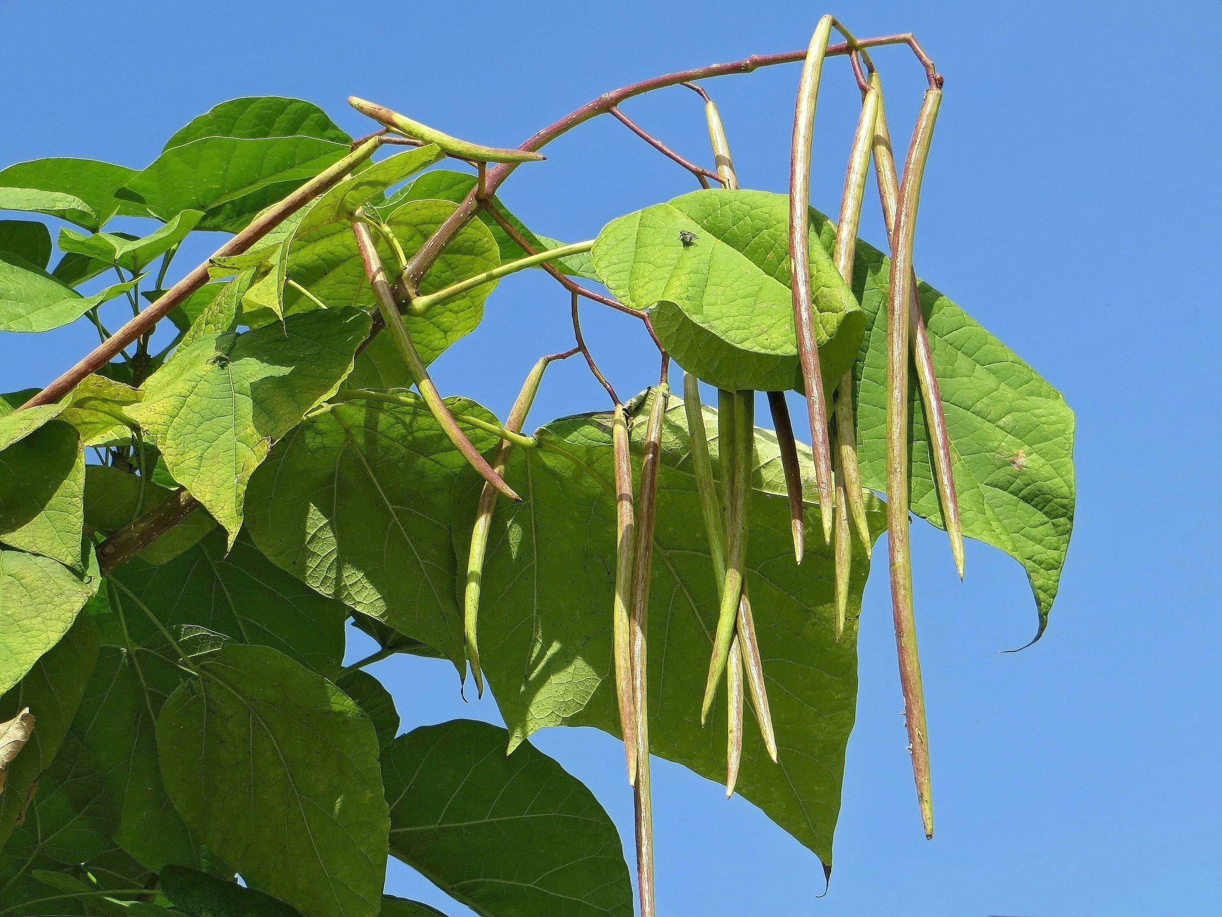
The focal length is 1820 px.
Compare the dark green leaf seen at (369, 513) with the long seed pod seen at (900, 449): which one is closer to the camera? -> The nearer one is the long seed pod.
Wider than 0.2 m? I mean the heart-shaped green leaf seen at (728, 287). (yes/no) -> No
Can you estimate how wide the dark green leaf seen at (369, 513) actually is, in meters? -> Approximately 0.144 m.
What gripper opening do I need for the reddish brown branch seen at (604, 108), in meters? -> Around 0.007 m, I'd say.
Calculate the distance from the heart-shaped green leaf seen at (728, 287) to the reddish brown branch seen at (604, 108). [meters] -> approx 0.139 m
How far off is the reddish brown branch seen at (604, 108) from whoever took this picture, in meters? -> 0.831 m or so.
